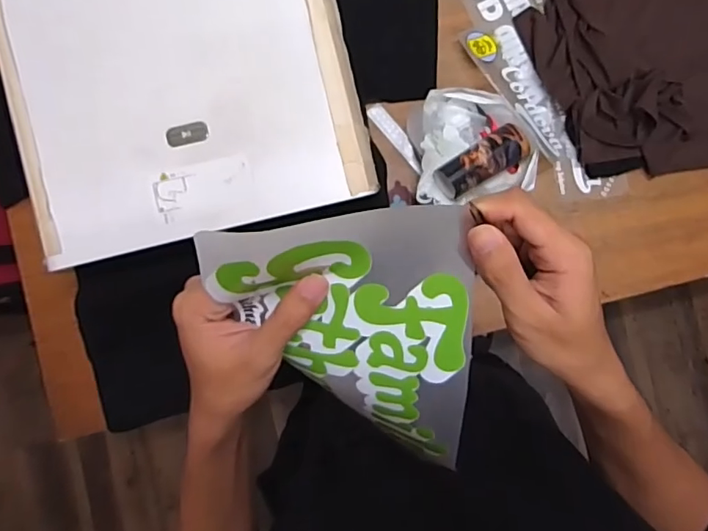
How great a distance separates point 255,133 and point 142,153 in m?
0.134

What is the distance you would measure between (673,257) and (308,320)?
697 mm

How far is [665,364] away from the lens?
5.000 feet

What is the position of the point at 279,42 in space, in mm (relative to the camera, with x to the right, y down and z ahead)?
(-88, -267, 632)

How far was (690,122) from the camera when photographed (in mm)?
735

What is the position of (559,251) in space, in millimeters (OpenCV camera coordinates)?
(107, -7, 261)

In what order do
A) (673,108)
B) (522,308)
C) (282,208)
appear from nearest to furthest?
(522,308) → (282,208) → (673,108)

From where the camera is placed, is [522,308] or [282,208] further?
[282,208]

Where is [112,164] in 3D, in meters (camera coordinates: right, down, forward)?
(-0.282, -0.119, 0.637)

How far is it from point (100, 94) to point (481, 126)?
50.8 cm

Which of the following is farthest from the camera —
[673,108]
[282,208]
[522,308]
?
[673,108]

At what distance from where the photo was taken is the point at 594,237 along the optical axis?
0.768 m

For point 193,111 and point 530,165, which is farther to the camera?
point 530,165

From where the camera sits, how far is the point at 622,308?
1.530 m

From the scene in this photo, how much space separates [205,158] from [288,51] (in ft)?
0.533

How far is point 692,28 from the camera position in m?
0.731

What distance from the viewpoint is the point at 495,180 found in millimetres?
767

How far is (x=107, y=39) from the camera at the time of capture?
640 millimetres

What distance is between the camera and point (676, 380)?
1524 millimetres

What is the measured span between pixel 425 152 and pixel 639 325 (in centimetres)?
116.5

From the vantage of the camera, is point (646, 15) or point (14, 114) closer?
point (14, 114)

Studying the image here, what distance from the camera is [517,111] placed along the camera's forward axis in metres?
0.755

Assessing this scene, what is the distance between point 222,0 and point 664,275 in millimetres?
735
